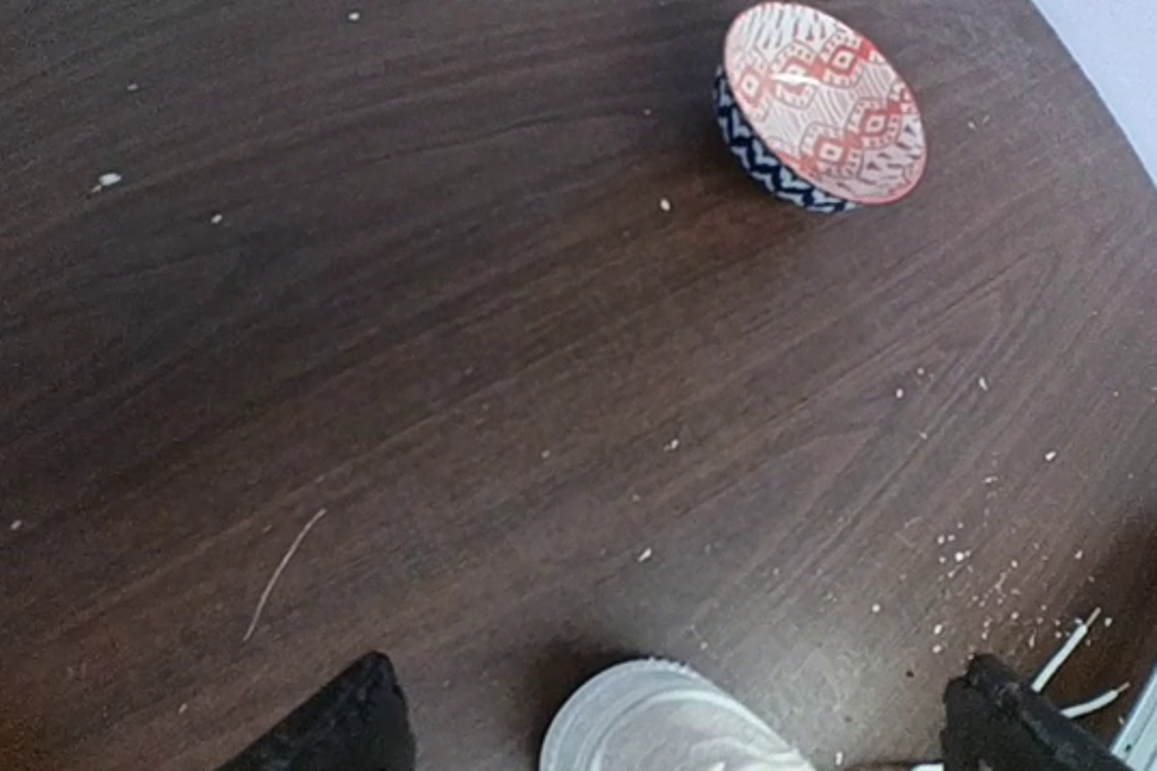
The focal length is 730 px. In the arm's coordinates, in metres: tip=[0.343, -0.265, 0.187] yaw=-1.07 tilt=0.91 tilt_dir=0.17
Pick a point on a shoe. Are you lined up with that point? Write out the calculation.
Shoe: at (649, 746)
Spot straight below the gripper: (492, 653)
Gap right in the image ≈ 0.041 m
Gap up in the image ≈ -0.026 m
Image right, in the arm's axes = (cos(yaw), sin(yaw)) = (cos(-1.07), sin(-1.07)) = (0.480, -0.877)
Image up, in the arm's axes = (-sin(yaw), cos(yaw)) = (0.877, 0.480)
Move = gap right × image right + gap up × image up = 0.041 × (0.480, -0.877) + (-0.026) × (0.877, 0.480) = (-0.003, -0.048) m
Target = tip + move = (0.343, -0.265) + (-0.003, -0.048) = (0.340, -0.313) m
Distance to move = √((-0.003)² + (-0.048)²) = 0.048 m
Lined up (within 0.02 m)? 0.048 ≥ 0.02, so no
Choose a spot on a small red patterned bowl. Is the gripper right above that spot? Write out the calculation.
Small red patterned bowl: at (817, 117)
Spot straight below the gripper: (492, 653)
Gap right in the image ≈ 0.146 m
Gap up in the image ≈ 0.273 m
Image right, in the arm's axes = (cos(yaw), sin(yaw)) = (cos(-1.07), sin(-1.07)) = (0.480, -0.877)
Image up, in the arm's axes = (-sin(yaw), cos(yaw)) = (0.877, 0.480)
Move = gap right × image right + gap up × image up = 0.146 × (0.480, -0.877) + 0.273 × (0.877, 0.480) = (0.310, 0.003) m
Target = tip + move = (0.343, -0.265) + (0.310, 0.003) = (0.653, -0.262) m
Distance to move = √(0.310² + 0.003²) = 0.310 m
Lined up (within 0.02 m)? 0.310 ≥ 0.02, so no
